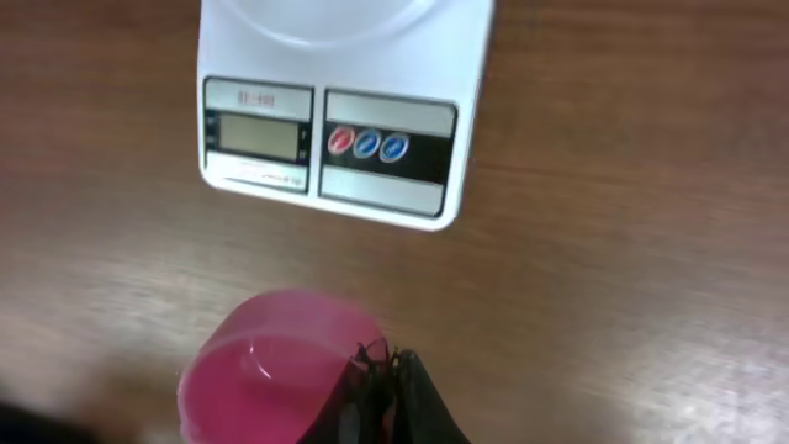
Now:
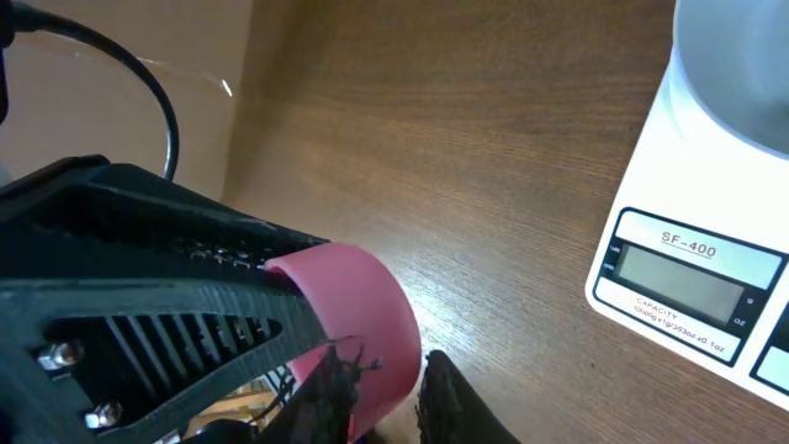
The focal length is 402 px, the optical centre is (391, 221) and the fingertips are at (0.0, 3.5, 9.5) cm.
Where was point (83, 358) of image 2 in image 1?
out of view
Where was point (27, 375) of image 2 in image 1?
out of view
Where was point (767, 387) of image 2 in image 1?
[330, 201]
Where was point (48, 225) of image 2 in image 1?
out of view
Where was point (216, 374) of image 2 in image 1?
out of view
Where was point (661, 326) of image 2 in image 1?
[259, 179]
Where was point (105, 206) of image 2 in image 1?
out of view
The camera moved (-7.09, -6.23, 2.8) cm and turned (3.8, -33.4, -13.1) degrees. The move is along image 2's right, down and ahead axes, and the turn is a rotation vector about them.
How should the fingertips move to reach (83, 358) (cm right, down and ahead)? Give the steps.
Same point in image 1: out of view, so can't triangulate
Estimated depth ≈ 9.1 cm
Right of the camera = (x − centre x) × depth ÷ focal length = (83 − 391) × 9.1 ÷ 402 = -7.0 cm
Down from the camera = (y − centre y) × depth ÷ focal length = (358 − 221) × 9.1 ÷ 402 = 3.1 cm
From the fingertips = (right, down, depth) − fingertips = (-7.0, 3.1, 9.1) − (0.0, 3.5, 9.5) = (-7.0, -0.4, -0.4) cm
If I closed now, would that point be between the fingertips? no
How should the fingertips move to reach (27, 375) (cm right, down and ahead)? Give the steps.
Same point in image 1: out of view, so can't triangulate
Estimated depth ≈ 8.5 cm
Right of the camera = (x − centre x) × depth ÷ focal length = (27 − 391) × 8.5 ÷ 402 = -7.7 cm
Down from the camera = (y − centre y) × depth ÷ focal length = (375 − 221) × 8.5 ÷ 402 = 3.3 cm
From the fingertips = (right, down, depth) − fingertips = (-7.7, 3.3, 8.5) − (0.0, 3.5, 9.5) = (-7.7, -0.2, -1.0) cm
If I closed now, would that point be between the fingertips? no
